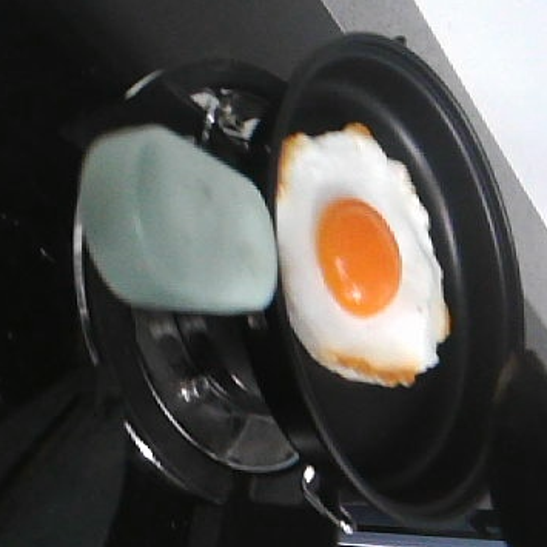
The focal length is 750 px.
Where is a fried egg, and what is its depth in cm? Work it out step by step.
Location: (361, 270)
Opposite edges: (334, 131), (381, 384)
Size in pixels = √((381 - 334)² + (384 - 131)²) = 257 px
Real size ≈ 8.9 cm
Distance from the camera = focal length · real size / size in pixels = 750 · 8.9 / 257 = 26.0 cm
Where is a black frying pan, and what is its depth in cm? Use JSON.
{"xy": [409, 446], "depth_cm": 28.0}
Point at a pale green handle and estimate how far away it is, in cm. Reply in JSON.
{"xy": [176, 224], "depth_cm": 13.1}
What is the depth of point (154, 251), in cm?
12.6
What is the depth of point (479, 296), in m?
0.330
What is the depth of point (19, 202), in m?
0.235
